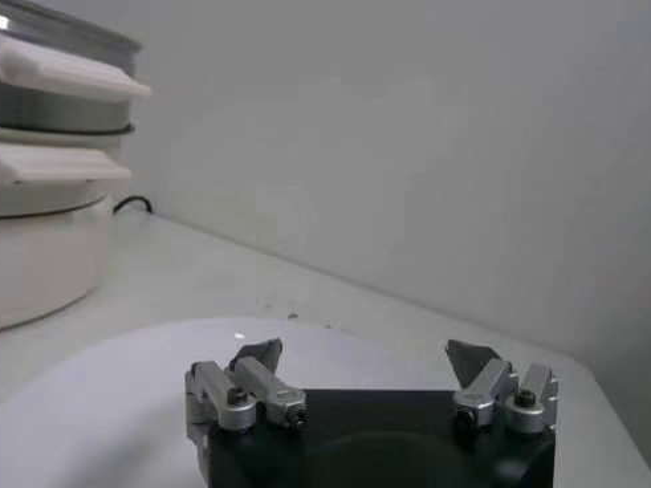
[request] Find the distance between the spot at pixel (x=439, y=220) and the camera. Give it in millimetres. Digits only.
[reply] 556
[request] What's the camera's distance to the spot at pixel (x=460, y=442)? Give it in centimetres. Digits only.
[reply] 14.0
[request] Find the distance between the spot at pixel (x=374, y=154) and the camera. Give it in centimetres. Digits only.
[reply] 56.2
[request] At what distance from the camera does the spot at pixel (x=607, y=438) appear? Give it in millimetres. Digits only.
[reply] 380
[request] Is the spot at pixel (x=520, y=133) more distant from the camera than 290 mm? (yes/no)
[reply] yes
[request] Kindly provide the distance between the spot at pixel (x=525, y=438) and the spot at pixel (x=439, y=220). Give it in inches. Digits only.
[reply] 16.9
